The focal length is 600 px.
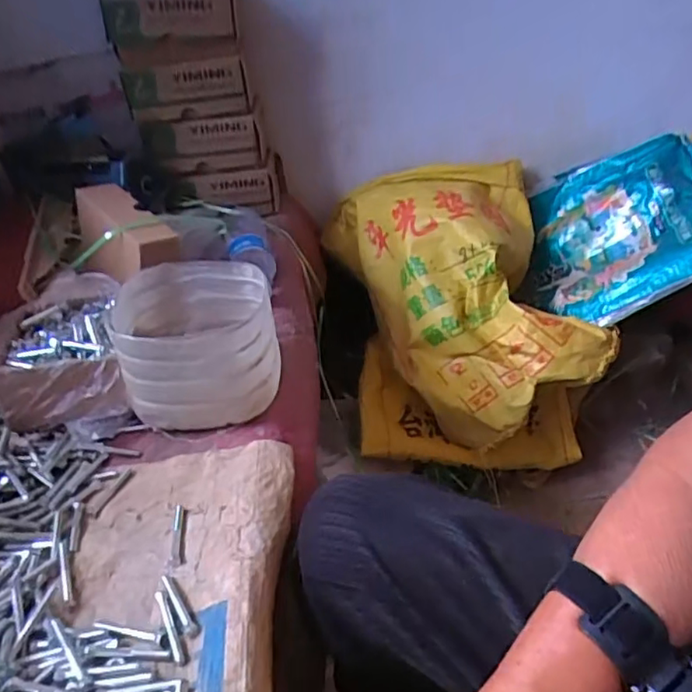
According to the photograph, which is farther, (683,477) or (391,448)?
(391,448)

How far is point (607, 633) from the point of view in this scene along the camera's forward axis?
321 mm

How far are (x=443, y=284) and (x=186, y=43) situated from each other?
0.518 meters

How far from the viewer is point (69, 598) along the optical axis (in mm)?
459

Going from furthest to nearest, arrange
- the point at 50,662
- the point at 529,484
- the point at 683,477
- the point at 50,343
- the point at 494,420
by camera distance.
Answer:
the point at 529,484
the point at 494,420
the point at 50,343
the point at 50,662
the point at 683,477

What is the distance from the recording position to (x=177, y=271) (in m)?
0.640

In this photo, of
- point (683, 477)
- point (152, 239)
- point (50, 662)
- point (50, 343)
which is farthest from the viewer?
point (152, 239)

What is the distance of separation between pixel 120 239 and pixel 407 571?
50.6 centimetres

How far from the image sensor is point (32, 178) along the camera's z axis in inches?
39.75

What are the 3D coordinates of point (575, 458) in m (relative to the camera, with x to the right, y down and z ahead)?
(0.390, 0.191, 1.017)

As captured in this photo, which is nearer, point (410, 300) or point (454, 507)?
point (454, 507)

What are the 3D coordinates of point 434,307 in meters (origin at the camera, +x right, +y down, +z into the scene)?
(0.139, -0.061, 0.946)

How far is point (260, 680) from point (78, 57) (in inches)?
36.51

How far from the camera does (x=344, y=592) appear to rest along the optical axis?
452 mm

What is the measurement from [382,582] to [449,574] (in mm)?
48

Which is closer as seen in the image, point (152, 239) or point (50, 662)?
point (50, 662)

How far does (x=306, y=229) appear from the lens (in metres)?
1.109

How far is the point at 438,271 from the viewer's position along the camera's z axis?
950mm

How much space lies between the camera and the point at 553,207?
3.568 ft

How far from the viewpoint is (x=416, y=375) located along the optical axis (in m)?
0.978

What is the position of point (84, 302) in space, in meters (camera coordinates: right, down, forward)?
(-0.308, -0.051, 0.706)

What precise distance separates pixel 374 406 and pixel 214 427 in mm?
448

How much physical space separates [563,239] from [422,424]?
1.364 ft
